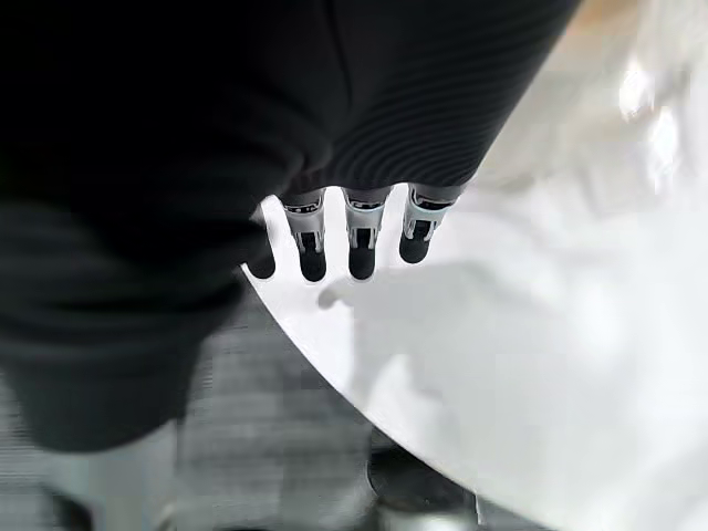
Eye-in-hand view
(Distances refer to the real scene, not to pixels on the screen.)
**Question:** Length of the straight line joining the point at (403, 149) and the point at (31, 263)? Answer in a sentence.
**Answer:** The point at (31, 263) lies at a distance from the point at (403, 149) of about 7.1 centimeters.

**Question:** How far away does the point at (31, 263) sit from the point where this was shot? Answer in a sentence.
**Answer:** In camera coordinates, the point at (31, 263) has a depth of 5.1 centimeters.

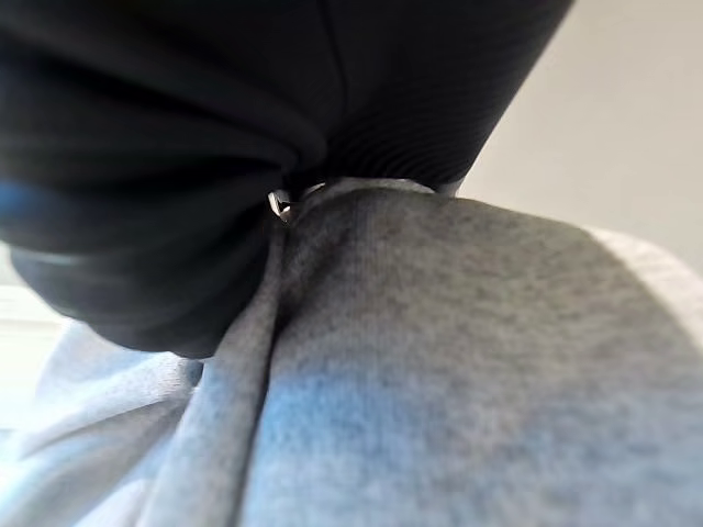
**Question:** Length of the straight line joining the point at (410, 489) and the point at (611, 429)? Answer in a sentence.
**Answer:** The point at (611, 429) lies at a distance from the point at (410, 489) of about 3.8 centimeters.

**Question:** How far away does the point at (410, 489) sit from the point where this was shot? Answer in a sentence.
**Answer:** In camera coordinates, the point at (410, 489) has a depth of 6.3 centimeters.

